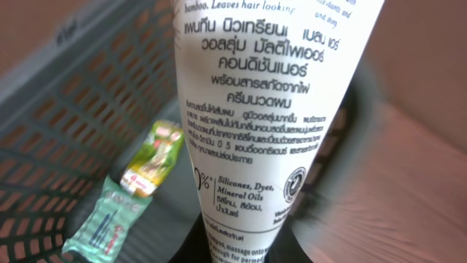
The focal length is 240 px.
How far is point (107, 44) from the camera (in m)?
0.27
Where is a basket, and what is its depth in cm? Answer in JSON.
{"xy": [88, 93], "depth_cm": 28.2}
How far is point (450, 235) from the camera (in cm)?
48.9
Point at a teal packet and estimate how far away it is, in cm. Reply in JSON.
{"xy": [98, 240], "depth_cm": 36.8}
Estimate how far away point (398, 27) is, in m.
0.45
